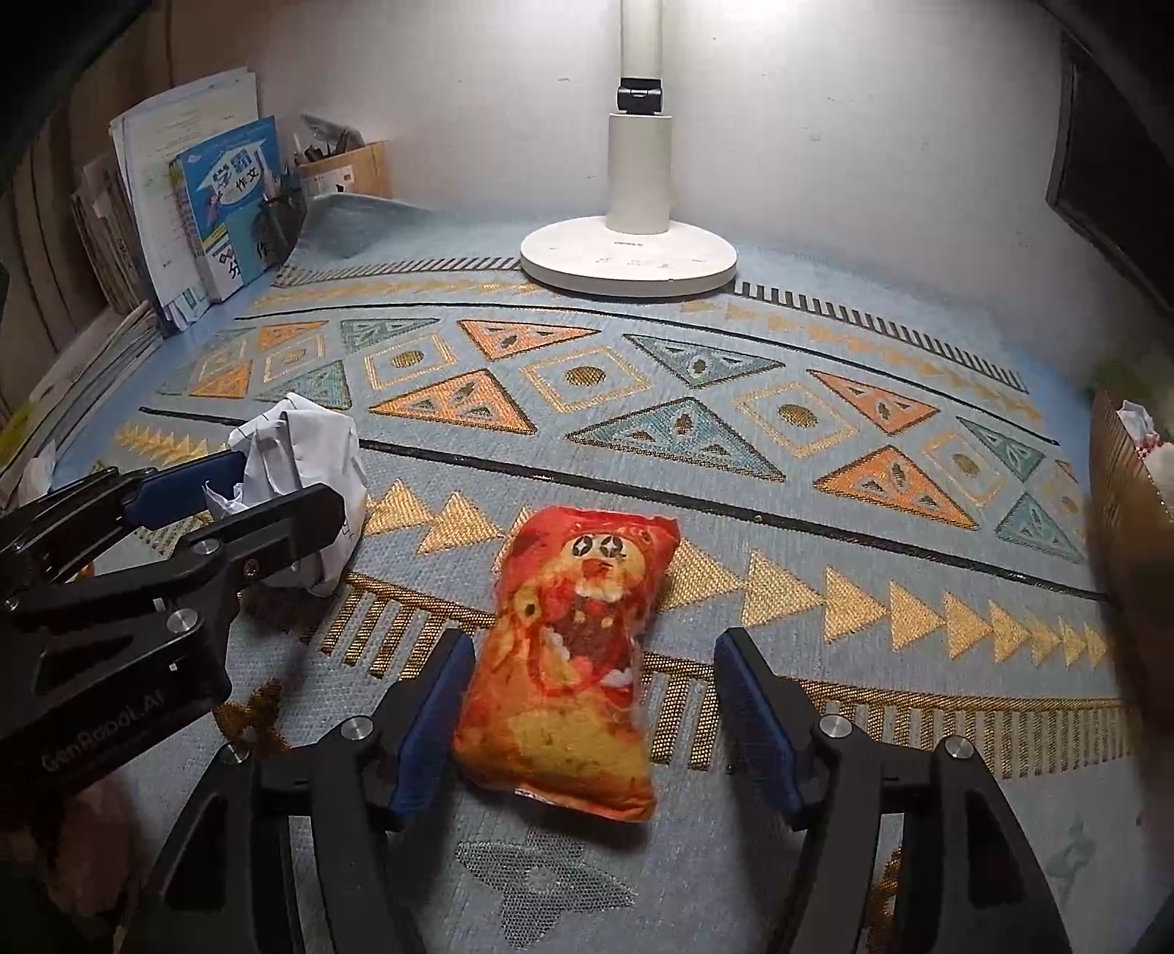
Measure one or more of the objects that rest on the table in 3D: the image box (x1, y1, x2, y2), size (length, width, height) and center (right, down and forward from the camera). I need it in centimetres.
red snack packet: [453, 507, 679, 821], [7.6, 4.5, 2.6], [-0.3, 4.4, 10.6] cm

